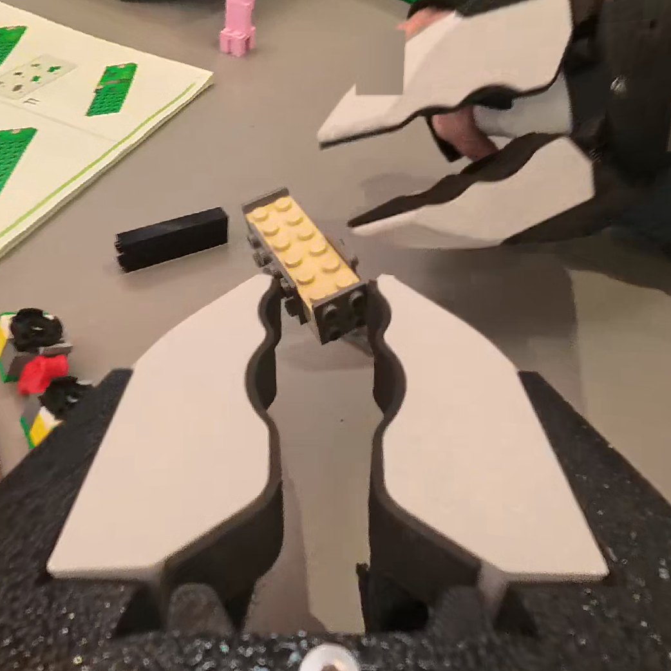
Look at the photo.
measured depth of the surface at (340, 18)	44.3 cm
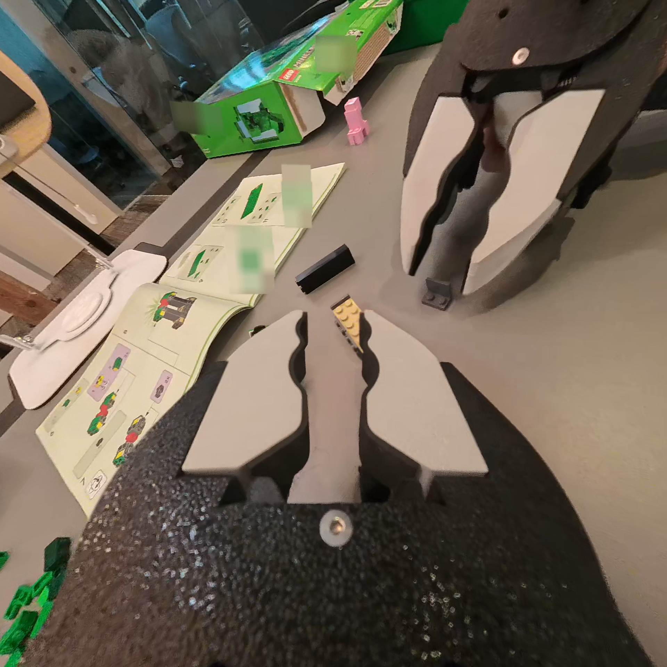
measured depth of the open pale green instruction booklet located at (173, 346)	24.8 cm
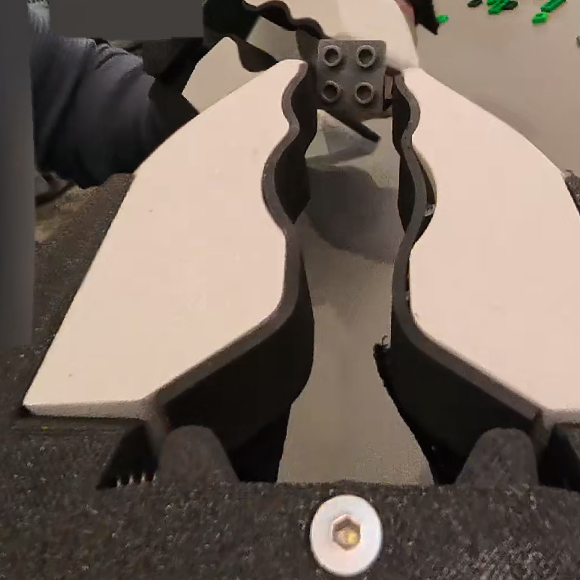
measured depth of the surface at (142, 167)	9.5 cm
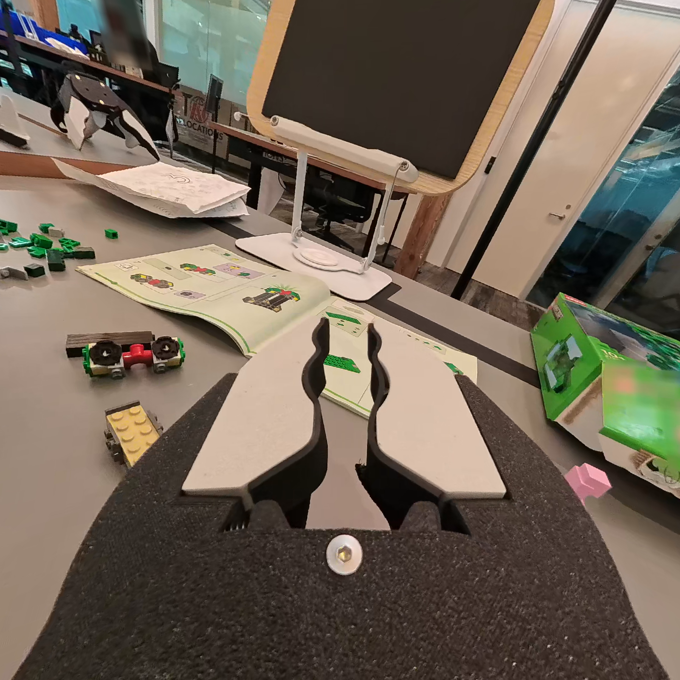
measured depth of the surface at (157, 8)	416.1 cm
